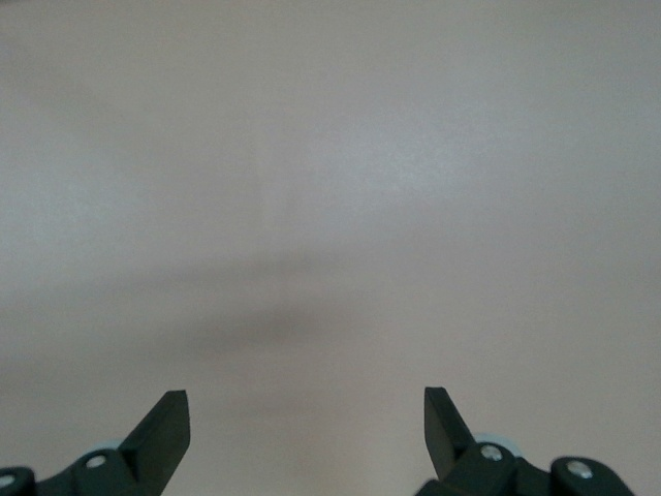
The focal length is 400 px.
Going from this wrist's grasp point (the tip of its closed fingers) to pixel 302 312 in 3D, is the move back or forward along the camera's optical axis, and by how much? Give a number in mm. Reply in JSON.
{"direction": "forward", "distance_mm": 450}

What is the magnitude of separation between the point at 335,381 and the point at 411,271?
20.9cm

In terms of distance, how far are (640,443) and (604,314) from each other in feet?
0.717

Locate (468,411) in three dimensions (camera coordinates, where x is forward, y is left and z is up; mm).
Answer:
(624, -212, -255)

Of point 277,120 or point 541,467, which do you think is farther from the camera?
point 541,467

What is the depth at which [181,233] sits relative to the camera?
605 millimetres

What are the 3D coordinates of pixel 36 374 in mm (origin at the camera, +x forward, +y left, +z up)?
(625, 468, -197)

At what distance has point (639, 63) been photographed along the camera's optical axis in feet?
1.873

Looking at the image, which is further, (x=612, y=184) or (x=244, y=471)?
(x=244, y=471)

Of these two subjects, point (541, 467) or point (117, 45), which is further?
point (541, 467)

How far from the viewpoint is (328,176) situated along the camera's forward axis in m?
0.594

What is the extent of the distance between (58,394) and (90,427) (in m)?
0.073

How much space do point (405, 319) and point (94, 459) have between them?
0.540 metres

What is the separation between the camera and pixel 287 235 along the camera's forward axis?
60.3cm

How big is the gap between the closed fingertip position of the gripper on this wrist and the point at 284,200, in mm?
458

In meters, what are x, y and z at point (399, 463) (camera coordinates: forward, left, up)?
(0.635, -0.106, -0.342)

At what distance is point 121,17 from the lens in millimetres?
576

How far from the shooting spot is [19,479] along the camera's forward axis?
0.315ft

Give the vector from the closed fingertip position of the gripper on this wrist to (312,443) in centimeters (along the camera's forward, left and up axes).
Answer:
(46.9, 2.2, -24.9)

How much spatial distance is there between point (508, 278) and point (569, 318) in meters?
0.115

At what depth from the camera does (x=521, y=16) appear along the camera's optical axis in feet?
1.863

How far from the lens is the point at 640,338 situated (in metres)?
0.610

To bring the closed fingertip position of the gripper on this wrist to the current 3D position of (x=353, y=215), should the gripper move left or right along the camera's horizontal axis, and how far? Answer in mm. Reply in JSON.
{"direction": "right", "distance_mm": 42}

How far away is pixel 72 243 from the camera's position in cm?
60.8

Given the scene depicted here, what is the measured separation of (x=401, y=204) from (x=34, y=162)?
55.6cm
